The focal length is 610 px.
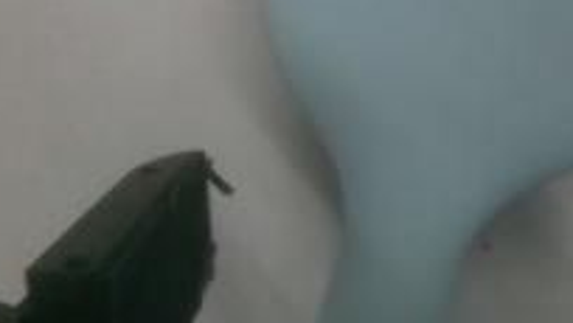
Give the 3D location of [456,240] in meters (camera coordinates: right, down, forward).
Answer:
(0.029, 0.013, 0.101)

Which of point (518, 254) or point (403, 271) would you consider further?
point (518, 254)

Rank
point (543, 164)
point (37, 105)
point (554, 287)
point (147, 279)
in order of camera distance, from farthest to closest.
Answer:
point (37, 105) > point (554, 287) > point (543, 164) > point (147, 279)

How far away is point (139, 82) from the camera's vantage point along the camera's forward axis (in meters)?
0.14

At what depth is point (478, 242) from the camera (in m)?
0.13

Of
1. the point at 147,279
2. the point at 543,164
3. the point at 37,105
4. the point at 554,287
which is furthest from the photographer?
the point at 37,105

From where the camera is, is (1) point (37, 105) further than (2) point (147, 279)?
Yes

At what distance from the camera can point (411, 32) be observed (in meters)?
0.10

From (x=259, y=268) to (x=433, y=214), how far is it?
0.158 ft

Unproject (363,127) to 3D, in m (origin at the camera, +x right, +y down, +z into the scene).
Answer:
(0.013, -0.006, 0.101)

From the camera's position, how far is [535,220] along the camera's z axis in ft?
0.41

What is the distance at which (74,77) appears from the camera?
145mm

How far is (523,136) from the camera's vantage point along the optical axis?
95 mm

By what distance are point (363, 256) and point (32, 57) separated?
9.1 centimetres

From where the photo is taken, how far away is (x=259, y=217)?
13.6cm

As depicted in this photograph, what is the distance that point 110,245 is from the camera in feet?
0.23

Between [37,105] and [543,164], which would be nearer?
[543,164]

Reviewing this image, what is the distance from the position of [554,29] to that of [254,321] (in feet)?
0.28

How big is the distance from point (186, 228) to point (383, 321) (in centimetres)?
4.0

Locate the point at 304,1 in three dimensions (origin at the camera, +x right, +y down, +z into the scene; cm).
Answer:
(0.3, -2.7, 10.2)

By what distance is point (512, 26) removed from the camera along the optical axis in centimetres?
9.5
